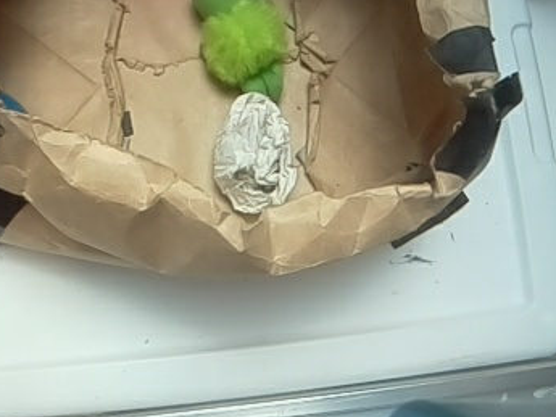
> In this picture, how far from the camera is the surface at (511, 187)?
The depth is 34.8 cm.
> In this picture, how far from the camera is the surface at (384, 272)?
The depth is 32.0 cm.
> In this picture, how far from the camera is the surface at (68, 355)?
The depth is 26.9 cm.
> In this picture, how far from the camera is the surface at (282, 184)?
The depth is 29.1 cm.
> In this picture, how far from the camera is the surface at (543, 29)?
The depth is 37.4 cm.
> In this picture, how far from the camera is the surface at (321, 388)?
The depth is 30.0 cm.
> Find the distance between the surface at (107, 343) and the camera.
Looks like 27.5 cm.
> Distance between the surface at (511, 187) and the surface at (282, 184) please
Around 14.8 cm, point to point.
